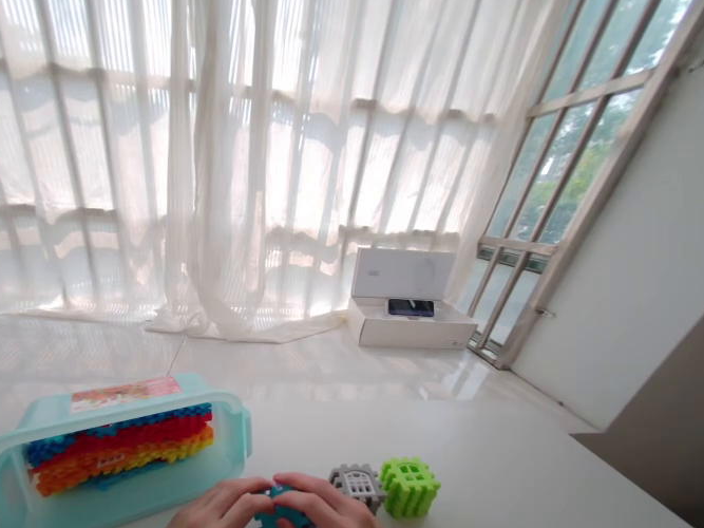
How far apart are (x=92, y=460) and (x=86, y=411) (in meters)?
0.10

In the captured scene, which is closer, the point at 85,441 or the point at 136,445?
the point at 85,441

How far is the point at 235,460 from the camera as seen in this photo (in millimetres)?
352

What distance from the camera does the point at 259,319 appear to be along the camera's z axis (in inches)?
42.61

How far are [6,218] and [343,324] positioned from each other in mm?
1118

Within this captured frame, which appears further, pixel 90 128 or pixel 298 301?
pixel 298 301

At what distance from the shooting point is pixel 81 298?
0.95 m

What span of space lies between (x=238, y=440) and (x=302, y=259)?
2.635 ft

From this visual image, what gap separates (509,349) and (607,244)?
41.3 centimetres

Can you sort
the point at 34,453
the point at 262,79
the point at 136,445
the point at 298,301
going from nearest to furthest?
the point at 34,453
the point at 136,445
the point at 262,79
the point at 298,301

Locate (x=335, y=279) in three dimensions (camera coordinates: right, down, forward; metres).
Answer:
(-0.062, 0.075, 1.156)

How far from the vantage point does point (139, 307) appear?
3.176 feet

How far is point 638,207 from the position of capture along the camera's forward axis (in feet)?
2.60

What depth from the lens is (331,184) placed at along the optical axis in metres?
1.03

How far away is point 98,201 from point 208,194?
12.83 inches

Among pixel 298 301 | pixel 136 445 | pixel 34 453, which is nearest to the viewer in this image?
pixel 34 453

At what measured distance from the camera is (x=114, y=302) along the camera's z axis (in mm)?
963

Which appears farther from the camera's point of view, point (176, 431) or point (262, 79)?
point (262, 79)

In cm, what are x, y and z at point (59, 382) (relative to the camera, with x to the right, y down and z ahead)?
(-110.7, 58.1, 99.9)

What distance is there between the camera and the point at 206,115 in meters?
0.84

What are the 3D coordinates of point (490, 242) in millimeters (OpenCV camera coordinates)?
(411, -72, 1159)

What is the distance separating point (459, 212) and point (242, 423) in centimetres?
107.5

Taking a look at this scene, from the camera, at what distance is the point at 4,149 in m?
0.78
